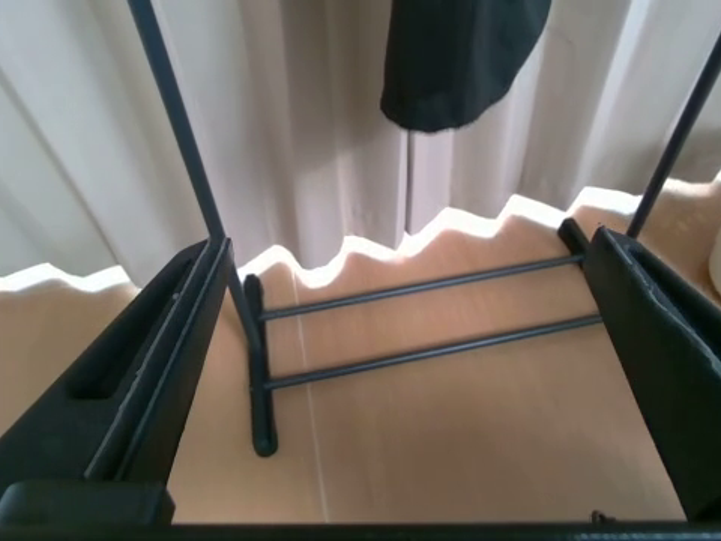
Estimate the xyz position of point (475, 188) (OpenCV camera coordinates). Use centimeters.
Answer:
(26.4, -18.9, 113.6)

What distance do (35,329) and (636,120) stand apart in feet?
4.68

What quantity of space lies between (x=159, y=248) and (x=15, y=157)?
1.005 ft

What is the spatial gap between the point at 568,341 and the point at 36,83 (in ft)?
3.45

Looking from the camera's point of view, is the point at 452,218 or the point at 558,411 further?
the point at 452,218

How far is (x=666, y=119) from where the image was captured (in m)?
1.07

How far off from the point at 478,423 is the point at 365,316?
0.32 meters

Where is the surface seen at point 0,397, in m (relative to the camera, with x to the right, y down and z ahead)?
(-0.721, 0.255, 0.993)

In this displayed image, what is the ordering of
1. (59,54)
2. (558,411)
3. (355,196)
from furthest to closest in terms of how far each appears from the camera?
(355,196), (558,411), (59,54)

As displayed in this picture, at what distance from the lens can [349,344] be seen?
1018 millimetres

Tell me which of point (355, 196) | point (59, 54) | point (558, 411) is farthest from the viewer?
point (355, 196)

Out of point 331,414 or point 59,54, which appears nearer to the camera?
point 59,54

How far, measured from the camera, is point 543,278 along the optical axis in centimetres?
110.6

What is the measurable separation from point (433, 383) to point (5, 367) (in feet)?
2.92

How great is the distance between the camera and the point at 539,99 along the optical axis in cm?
101.9

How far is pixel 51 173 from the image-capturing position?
923 millimetres

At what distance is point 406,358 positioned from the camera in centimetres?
98.0

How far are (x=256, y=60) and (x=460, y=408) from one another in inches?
27.87

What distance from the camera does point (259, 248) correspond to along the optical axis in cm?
114.9

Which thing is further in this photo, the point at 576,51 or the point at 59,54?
the point at 576,51

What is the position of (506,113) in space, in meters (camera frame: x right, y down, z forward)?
(0.285, -0.308, 0.959)

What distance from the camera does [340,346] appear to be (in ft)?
3.34

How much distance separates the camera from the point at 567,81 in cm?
97.4
